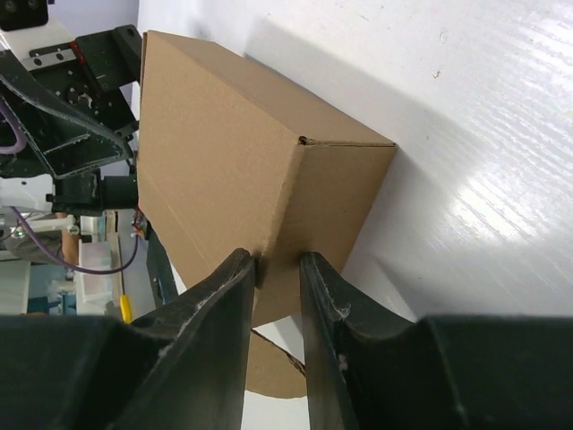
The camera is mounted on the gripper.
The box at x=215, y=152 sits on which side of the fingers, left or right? left
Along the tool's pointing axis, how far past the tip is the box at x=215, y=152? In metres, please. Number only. 0.051
